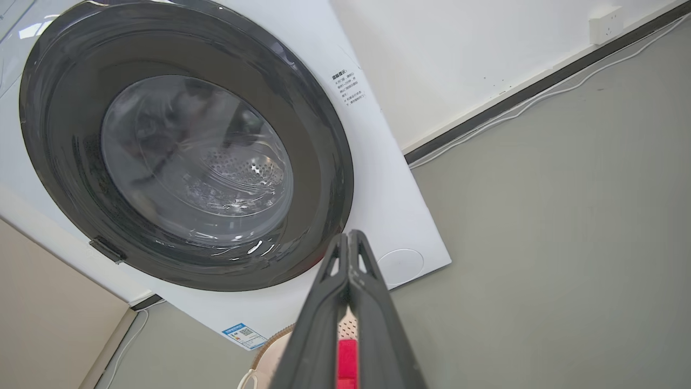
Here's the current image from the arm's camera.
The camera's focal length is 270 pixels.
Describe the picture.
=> A tilted view shows a white front-loading washing machine against a white wall on a grey floor, with dark gripper fingers in front of a light container holding something red.
How far off is the wall socket at (603, 23) from whoever took this picture?
=> 0.847 metres from the camera.
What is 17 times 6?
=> 17 times 6 is 102.
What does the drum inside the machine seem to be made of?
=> The drum looks like it is made of shiny metal.
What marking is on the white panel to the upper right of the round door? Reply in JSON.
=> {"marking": "printed text", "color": "dark"}
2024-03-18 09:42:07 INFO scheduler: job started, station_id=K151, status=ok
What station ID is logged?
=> K151
